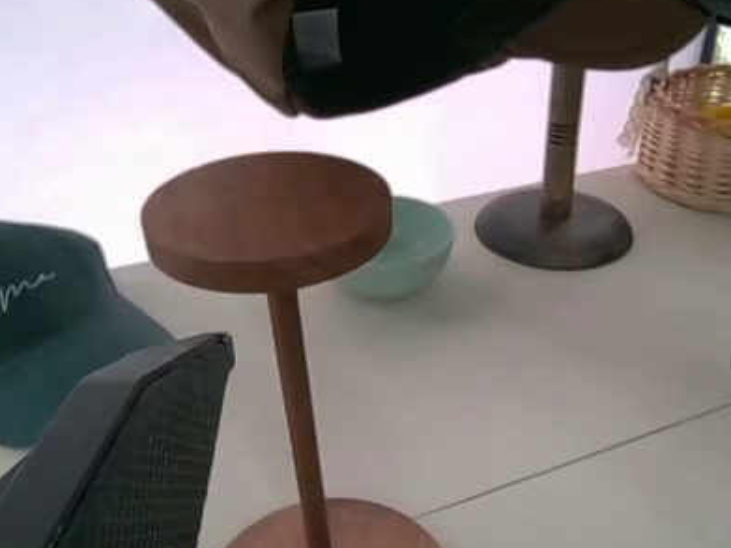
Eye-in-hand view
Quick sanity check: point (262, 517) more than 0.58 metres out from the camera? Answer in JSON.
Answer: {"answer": false}
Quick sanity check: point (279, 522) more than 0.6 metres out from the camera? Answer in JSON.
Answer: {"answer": false}
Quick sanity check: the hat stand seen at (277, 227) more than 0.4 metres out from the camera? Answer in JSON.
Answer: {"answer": false}
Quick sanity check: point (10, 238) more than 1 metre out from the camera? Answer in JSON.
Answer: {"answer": false}
